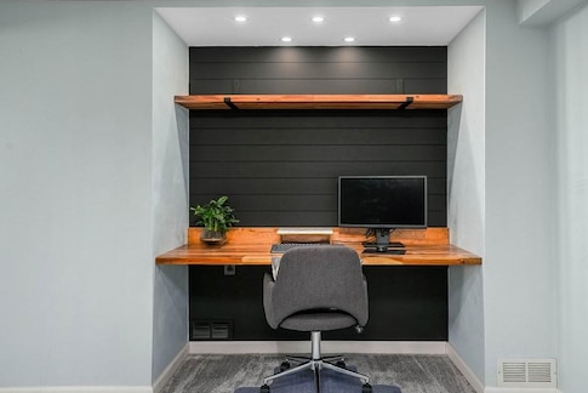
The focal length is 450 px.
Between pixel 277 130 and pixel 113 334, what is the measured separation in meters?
1.78

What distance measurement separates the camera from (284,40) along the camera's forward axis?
3.31 metres

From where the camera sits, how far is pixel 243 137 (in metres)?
3.47

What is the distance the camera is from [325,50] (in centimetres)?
344

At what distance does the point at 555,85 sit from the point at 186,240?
8.80ft

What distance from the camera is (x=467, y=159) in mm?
2951

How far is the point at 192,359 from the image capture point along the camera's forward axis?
339 centimetres

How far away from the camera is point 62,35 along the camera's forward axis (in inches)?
109

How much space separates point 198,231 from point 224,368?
1.00 metres

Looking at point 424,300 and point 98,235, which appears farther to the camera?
point 424,300

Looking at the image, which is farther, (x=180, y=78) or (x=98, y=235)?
(x=180, y=78)

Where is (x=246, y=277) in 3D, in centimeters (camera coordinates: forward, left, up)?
(350, 36, -62)

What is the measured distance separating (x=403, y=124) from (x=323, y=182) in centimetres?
76

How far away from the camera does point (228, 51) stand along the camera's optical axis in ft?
11.3

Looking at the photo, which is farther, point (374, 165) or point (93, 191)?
point (374, 165)

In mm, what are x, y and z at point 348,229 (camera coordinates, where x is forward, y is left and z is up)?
(3428, -418, -252)

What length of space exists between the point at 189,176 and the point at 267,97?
907 mm

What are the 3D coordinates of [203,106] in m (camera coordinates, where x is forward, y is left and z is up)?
(3.22, 0.64, 0.64)

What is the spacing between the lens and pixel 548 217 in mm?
2627

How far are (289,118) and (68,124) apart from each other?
4.91ft

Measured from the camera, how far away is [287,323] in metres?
2.62
